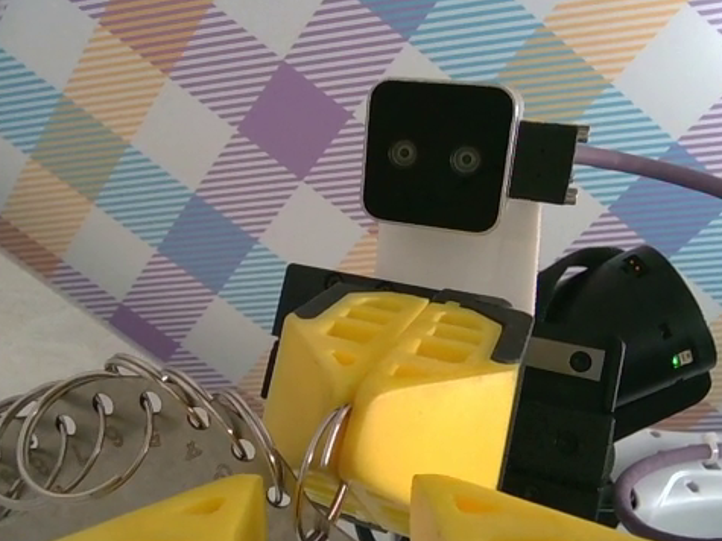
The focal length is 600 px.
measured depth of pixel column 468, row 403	4.3 inches
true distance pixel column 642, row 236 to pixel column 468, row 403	23.4 inches
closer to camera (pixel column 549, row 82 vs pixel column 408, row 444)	pixel column 408, row 444
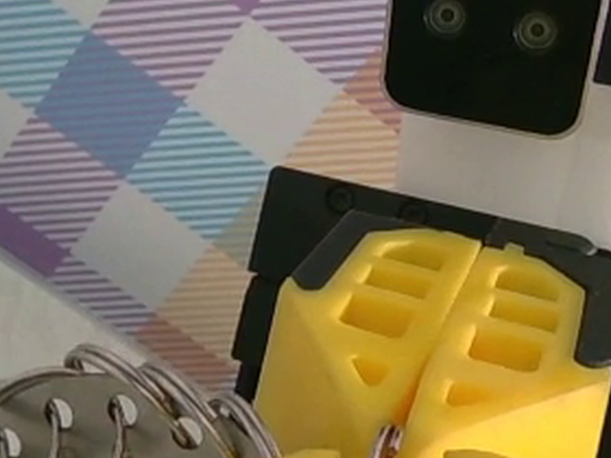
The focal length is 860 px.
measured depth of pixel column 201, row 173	27.5 inches
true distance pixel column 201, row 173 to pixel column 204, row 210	1.3 inches
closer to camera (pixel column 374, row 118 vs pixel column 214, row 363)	pixel column 374, row 118
